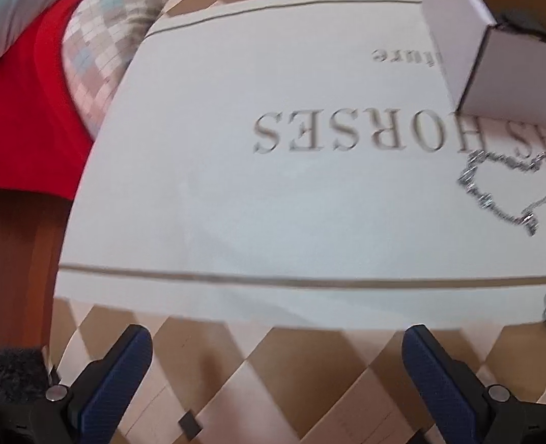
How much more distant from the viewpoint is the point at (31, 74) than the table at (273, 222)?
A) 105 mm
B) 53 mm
A
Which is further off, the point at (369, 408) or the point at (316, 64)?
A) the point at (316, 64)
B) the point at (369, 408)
A
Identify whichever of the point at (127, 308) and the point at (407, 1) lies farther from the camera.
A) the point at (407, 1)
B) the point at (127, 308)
A
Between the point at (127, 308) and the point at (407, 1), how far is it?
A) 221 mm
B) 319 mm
B
